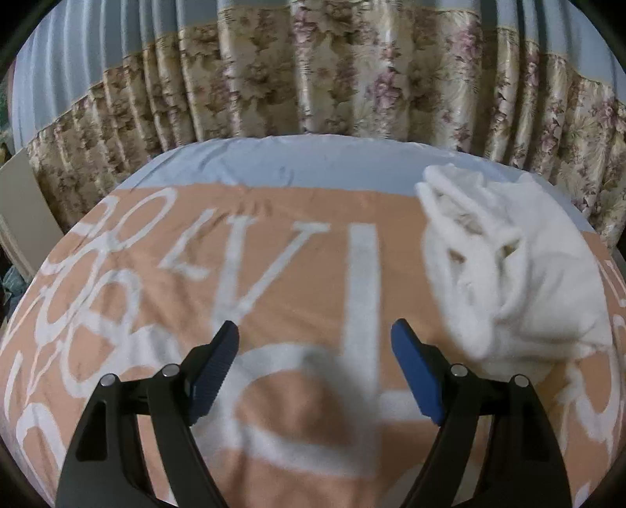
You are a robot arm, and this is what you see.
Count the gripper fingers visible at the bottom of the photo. Two fingers.
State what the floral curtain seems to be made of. It seems to be made of woven fabric.
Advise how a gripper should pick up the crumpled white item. Pinch a raised fold and lift gently.
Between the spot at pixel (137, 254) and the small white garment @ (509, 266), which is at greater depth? spot at pixel (137, 254)
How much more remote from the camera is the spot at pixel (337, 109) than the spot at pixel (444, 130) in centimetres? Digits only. 8.3
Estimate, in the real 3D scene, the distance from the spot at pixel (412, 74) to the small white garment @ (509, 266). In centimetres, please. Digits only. 64.1
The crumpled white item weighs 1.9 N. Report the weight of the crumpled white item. The crumpled white item weighs 1.9 N.
